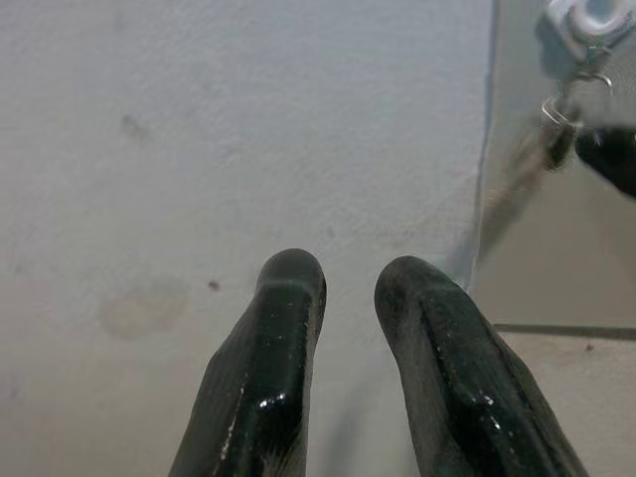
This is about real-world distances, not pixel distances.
**Question:** Calculate the distance from the spot at pixel (110, 151) to the spot at pixel (469, 213).
**Answer:** 24.7 centimeters

**Question:** The spot at pixel (77, 145) is how far from the spot at pixel (536, 106)?
**Answer:** 30.0 centimeters

**Question:** From the camera, how far is the spot at pixel (110, 151)?
**Answer:** 27.6 centimeters

**Question:** How far do you reckon the spot at pixel (618, 435) is from the spot at pixel (465, 32)?
**Answer:** 31.5 centimeters

**Question:** the spot at pixel (618, 435) further than 52 centimeters from cam
True or false?
**Answer:** false

**Question:** How far off is the spot at pixel (469, 213) from whoever took this picture?
**Answer:** 26.8 centimeters

**Question:** Give me the depth of the spot at pixel (536, 106).
**Answer:** 24.1 centimeters

**Question:** Hey, which is nearer the camera, the spot at pixel (279, 289) or the spot at pixel (465, 32)?
**Answer:** the spot at pixel (279, 289)

